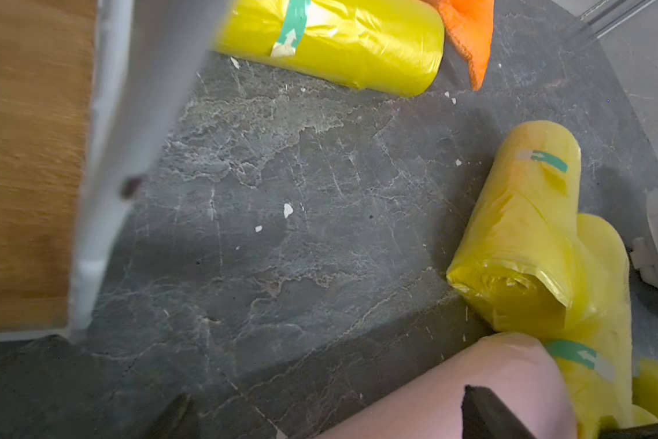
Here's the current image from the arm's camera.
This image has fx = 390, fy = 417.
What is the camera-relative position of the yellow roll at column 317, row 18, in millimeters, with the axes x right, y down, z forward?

(-7, -71, 164)

